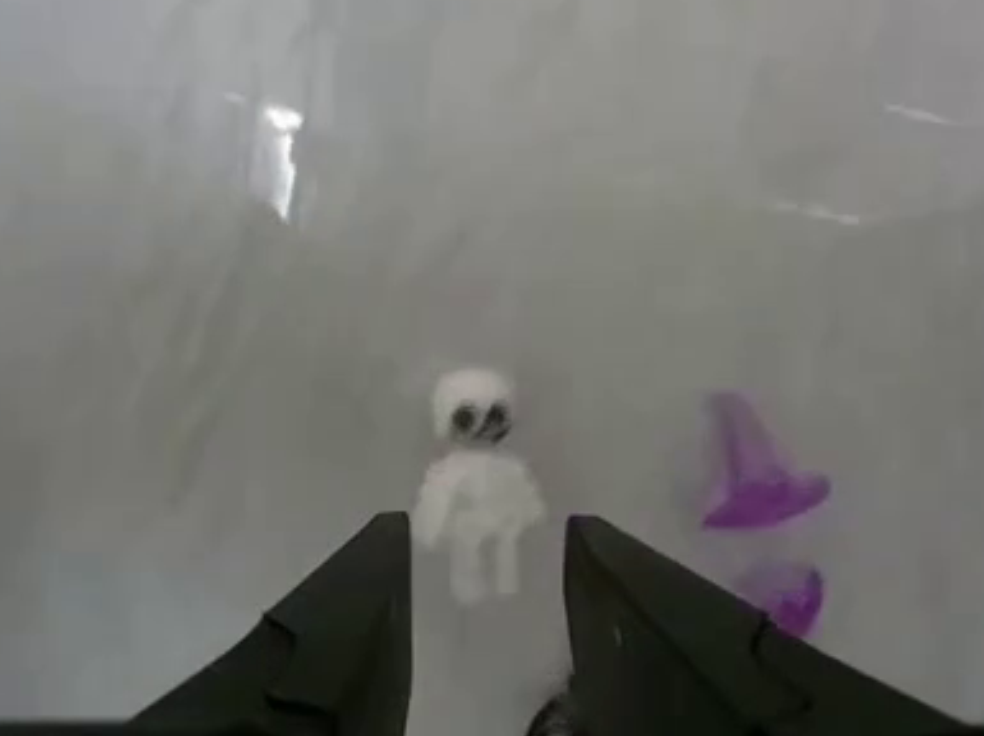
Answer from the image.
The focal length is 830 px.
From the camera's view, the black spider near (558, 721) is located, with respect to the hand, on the right.
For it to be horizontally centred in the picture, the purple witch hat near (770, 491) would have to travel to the left.
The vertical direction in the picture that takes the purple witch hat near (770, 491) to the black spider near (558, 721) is down.
